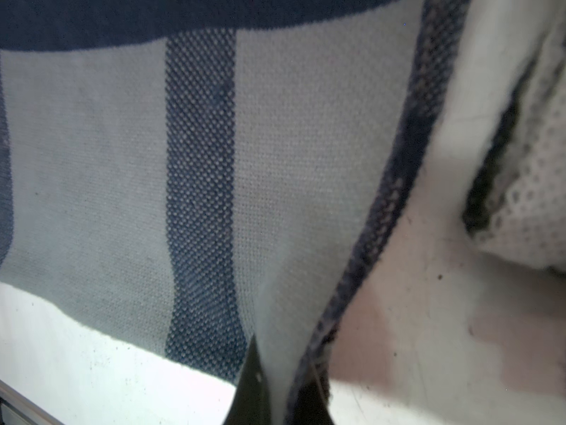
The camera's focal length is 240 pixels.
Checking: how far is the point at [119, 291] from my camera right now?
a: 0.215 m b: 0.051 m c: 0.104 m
c
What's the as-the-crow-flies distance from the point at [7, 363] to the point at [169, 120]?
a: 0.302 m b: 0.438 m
a
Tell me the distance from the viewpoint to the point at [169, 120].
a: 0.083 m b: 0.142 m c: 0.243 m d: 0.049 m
a
